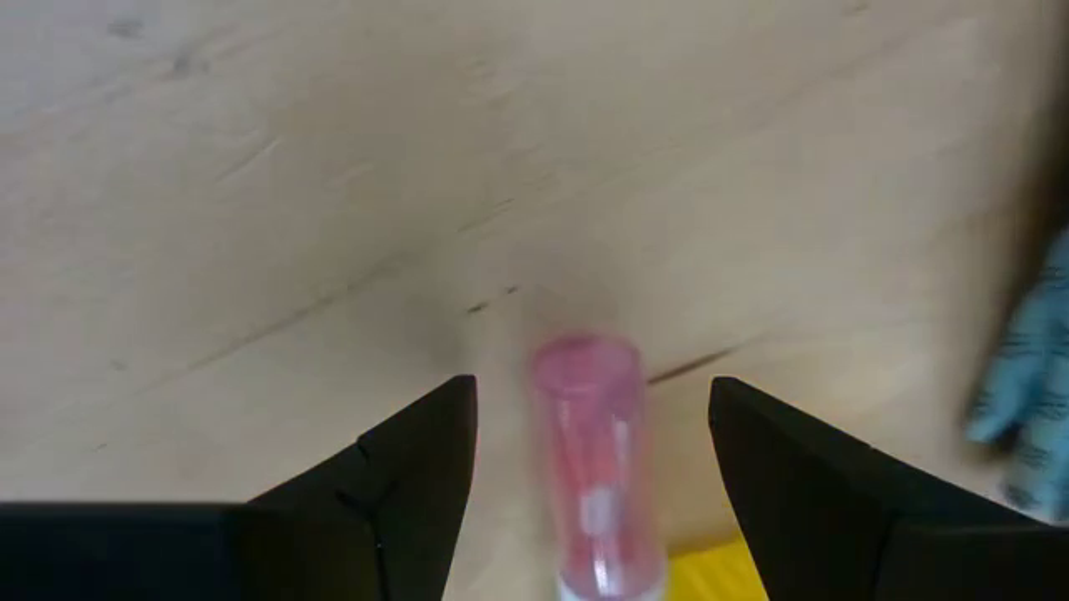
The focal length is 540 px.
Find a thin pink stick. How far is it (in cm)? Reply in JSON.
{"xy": [587, 449], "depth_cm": 14.0}
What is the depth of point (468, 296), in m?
0.120
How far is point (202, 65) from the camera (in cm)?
8.7
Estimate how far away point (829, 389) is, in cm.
17.3
